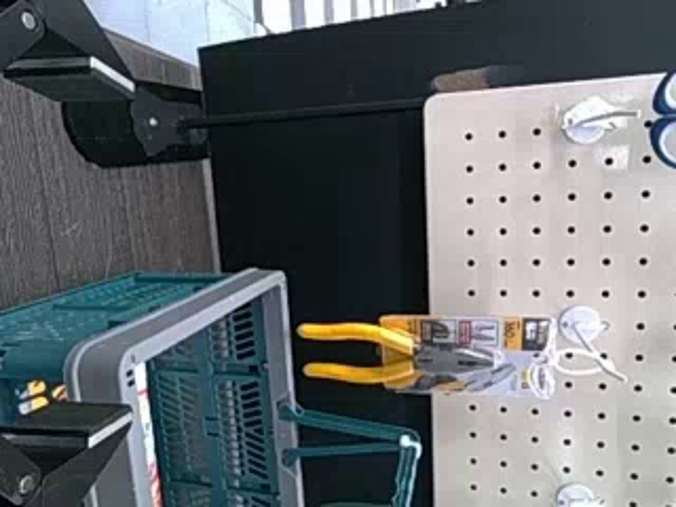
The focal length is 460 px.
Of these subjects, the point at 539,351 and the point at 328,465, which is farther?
the point at 328,465

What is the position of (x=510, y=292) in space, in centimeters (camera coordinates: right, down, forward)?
(16.1, 3.6, 42.3)

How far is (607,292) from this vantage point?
1.318ft

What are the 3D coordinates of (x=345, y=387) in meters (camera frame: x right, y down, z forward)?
(0.009, 0.157, 0.535)

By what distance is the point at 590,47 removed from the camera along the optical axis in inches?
16.68

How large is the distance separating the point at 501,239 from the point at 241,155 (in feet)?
1.012

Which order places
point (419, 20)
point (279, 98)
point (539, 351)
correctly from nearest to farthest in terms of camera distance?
point (539, 351) → point (419, 20) → point (279, 98)

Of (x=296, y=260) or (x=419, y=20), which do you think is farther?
(x=296, y=260)

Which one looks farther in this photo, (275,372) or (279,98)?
(279,98)

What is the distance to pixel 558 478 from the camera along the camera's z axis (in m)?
0.438

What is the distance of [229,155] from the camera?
0.545 meters

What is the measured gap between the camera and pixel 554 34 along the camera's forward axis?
431mm

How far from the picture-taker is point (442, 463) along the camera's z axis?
1.537ft

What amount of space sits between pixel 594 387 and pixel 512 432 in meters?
0.088

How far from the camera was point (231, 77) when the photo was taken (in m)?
0.531

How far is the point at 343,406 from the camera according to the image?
1.764ft

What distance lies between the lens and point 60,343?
248 millimetres

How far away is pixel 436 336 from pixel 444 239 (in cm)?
10.8

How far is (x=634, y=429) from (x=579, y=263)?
0.540 feet

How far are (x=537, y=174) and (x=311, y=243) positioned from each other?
0.825 ft

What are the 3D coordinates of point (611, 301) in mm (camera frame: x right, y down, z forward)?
(244, 42, 400)

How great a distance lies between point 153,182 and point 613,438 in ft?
1.670

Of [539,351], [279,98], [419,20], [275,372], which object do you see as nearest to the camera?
[539,351]
